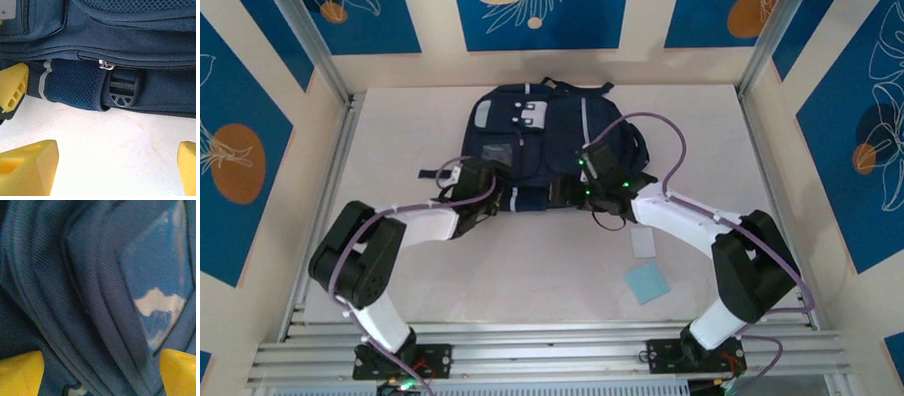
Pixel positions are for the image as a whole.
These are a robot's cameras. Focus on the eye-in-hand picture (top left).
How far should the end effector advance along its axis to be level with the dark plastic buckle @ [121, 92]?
Roughly 8.4 cm ahead of the tips.
